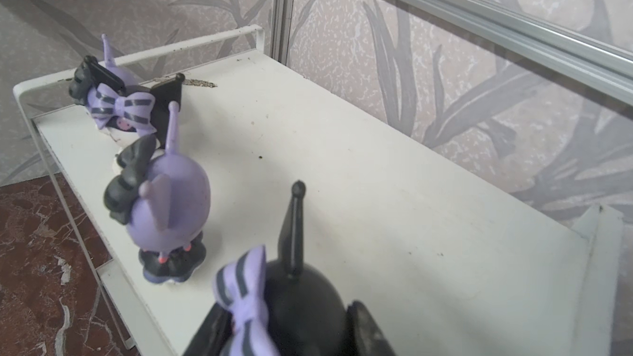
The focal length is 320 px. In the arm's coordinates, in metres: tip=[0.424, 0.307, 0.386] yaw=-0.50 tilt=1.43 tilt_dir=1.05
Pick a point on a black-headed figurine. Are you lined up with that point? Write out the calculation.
Black-headed figurine: at (309, 284)
Spot straight below the gripper: (280, 314)
Gap right in the picture ≈ 0.005 m
Gap up in the picture ≈ -0.002 m
Picture right, in the arm's axes = (cos(yaw), sin(yaw)) = (cos(-0.50), sin(-0.50)) = (0.878, -0.479)
Picture up, in the arm's axes = (-sin(yaw), cos(yaw)) = (0.479, 0.878)
Move = gap right × picture right + gap up × picture up = 0.005 × (0.878, -0.479) + (-0.002) × (0.479, 0.878) = (0.003, -0.004) m
New position = tip + move = (0.424, 0.307) + (0.003, -0.004) = (0.427, 0.303) m
Length of the move = √(0.003² + (-0.004)²) = 0.005 m
Lined up (within 0.02 m)? 0.005 < 0.02, so yes
